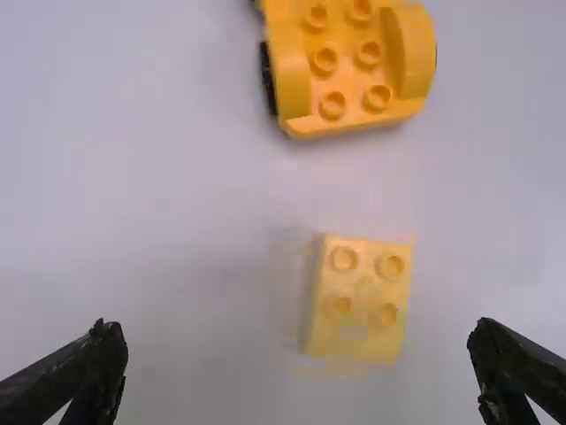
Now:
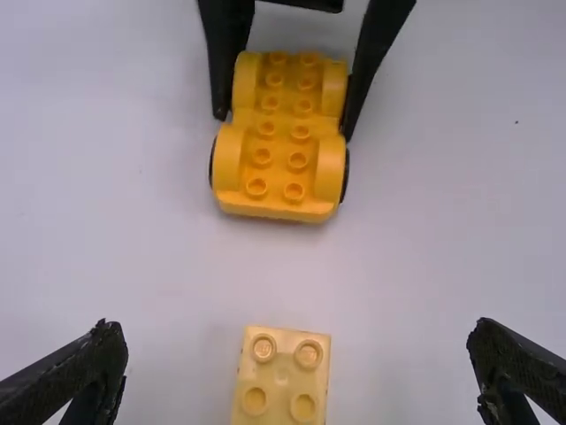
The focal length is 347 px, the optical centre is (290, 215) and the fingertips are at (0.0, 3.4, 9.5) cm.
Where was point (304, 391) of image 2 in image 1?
[387, 300]
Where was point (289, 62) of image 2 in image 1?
out of view
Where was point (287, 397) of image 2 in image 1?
[370, 307]
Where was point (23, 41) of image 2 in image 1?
out of view
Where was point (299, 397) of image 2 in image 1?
[381, 306]
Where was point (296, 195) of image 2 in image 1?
[382, 100]
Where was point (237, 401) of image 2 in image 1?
[320, 309]
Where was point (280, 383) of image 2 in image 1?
[362, 293]
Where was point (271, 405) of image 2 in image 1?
[353, 314]
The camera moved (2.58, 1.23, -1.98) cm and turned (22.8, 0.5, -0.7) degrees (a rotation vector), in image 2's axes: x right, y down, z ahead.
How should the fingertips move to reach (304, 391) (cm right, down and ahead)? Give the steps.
Same point in image 1: (387, 300)
Lens distortion: small
Corrected for the turn = (387, 300) rotated by (-22.8, -0.5, 0.7) degrees = (401, 473)
Disparity in x = 401 - 304 = 97 px
Pixels from centre = 401 - 290 = 111 px
Depth = (focal length * move right - pixels from centre * move ahead) / disparity = (347 * 2.58 - 111 * (-1.98)) / 97 = (895.26 - (-219.78)) / 97 = 1115.04 / 97 = 11.5 cm
Right of the camera = (x - centre x) * depth / focal length = (304 - 290) * 11.5 / 347 = 0.5 cm
Down from the camera = (y - centre y) * depth / focal length = (391 - 215) * 11.5 / 347 = 5.8 cm
Offset = (right, down, depth) - fingertips = (0.5, 5.8, 11.5) - (0.0, 3.4, 9.5) = (0.5, 2.4, 2.0) cm
Between the fingers? no
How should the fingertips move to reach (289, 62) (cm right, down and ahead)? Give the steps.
Same point in image 1: out of view, so can't triangulate
Estimated depth: about 18.3 cm
Right of the camera = (x - centre x) * depth / focal length = (289 - 290) * 18.3 / 347 = -0.1 cm
Down from the camera = (y - centre y) * depth / focal length = (62 - 215) * 18.3 / 347 = -8.1 cm
Offset = (right, down, depth) - fingertips = (-0.1, -8.1, 18.3) - (0.0, 3.4, 9.5) = (-0.1, -11.5, 8.8) cm
Between the fingers? no
